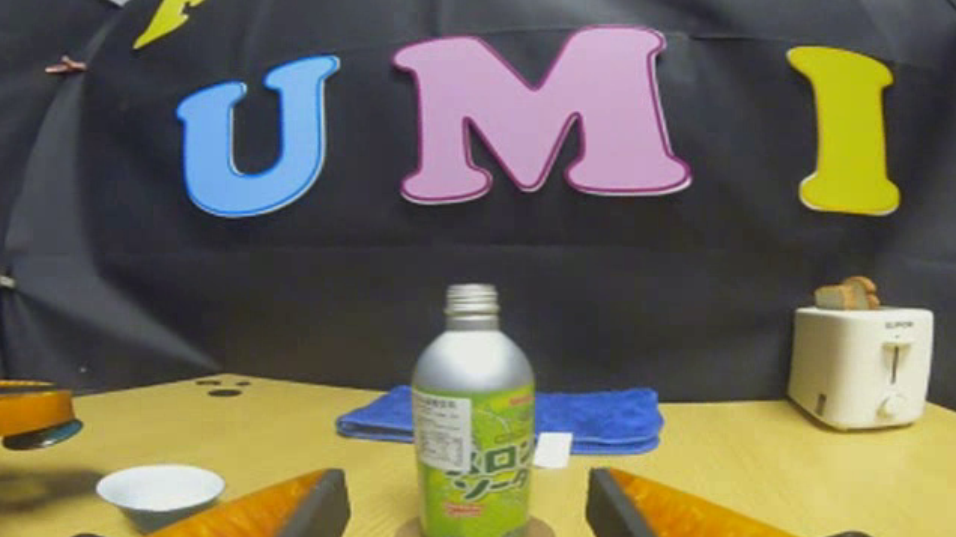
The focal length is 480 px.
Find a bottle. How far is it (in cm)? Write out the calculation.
Position in the image: (469, 373)
Endpoints: (414, 419), (534, 419)
Apparent size = 534 - 414 = 120 px
Real size ≈ 5.9 cm
Depth = focal length * real size / apparent size = 480 * 5.9 / 120 = 23.6 cm
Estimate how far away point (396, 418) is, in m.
0.498
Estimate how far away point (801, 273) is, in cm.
47.3
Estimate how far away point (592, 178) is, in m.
0.533
